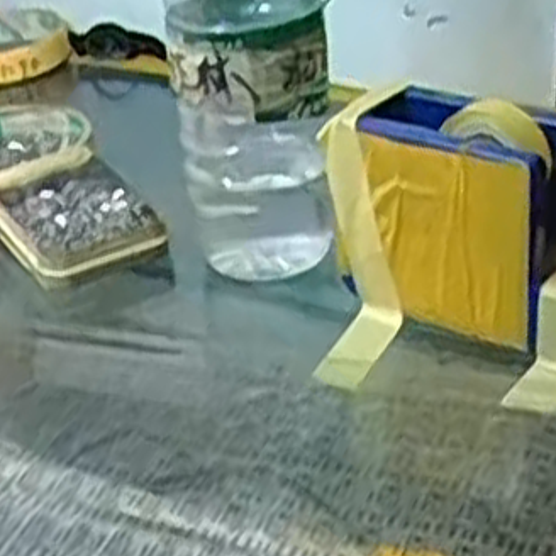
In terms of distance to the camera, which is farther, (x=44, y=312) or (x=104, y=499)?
(x=44, y=312)

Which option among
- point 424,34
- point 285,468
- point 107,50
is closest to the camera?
point 285,468

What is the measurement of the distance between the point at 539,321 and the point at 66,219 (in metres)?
0.25

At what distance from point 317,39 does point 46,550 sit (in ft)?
0.77

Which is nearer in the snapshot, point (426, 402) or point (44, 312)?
point (426, 402)

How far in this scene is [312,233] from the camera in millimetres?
554

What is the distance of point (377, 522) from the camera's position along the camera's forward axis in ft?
1.26

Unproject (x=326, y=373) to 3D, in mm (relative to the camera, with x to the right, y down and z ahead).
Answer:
(19, 37, 466)

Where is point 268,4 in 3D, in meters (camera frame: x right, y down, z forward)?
(-0.004, -0.119, 0.524)

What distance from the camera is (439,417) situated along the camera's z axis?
0.43 metres

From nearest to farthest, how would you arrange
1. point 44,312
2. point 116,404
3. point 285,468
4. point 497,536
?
point 497,536, point 285,468, point 116,404, point 44,312

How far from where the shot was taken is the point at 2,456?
0.43 meters

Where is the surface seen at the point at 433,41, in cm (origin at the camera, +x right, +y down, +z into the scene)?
(9.5, -14.5, 73.5)

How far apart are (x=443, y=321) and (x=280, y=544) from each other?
14.0 centimetres

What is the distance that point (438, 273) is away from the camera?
471 mm

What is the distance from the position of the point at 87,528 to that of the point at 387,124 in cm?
18.8

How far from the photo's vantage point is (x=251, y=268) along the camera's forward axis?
55.0 centimetres

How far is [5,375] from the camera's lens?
18.92 inches

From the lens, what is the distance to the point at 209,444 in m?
0.43

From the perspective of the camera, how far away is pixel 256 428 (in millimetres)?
434

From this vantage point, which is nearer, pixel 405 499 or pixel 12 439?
pixel 405 499

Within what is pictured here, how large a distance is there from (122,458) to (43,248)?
0.537ft

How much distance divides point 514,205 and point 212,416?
0.13 m
